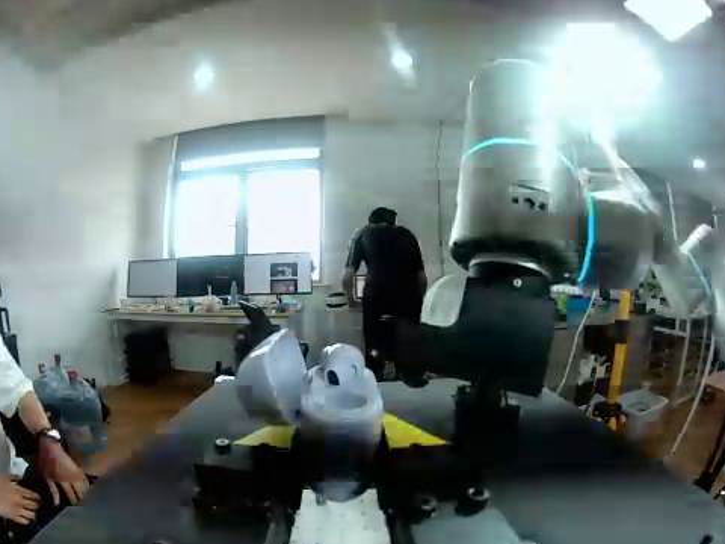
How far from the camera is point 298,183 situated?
9.711 feet

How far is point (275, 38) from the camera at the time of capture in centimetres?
173.2

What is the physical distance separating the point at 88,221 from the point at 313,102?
7.407ft

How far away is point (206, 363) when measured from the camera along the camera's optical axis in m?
2.704

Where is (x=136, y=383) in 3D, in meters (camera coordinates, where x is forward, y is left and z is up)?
(2.312, 2.125, -1.021)

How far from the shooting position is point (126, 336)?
7.687 ft

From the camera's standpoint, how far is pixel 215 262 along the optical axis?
244.2cm

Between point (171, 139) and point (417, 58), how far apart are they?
259.5cm

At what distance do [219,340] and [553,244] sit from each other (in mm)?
3003

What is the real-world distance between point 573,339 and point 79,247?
3456 mm

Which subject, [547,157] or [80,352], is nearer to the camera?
[547,157]

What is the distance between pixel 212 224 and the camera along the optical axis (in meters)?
2.918

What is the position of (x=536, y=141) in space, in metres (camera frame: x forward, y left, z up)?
(0.179, -0.119, 0.090)

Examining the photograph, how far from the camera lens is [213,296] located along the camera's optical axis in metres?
2.159

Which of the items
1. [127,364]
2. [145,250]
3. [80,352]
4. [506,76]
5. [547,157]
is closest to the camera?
[547,157]

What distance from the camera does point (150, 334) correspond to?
2.482 m

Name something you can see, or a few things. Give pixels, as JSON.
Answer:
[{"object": "earbud case", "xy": [316, 396]}]

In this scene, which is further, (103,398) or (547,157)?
(103,398)
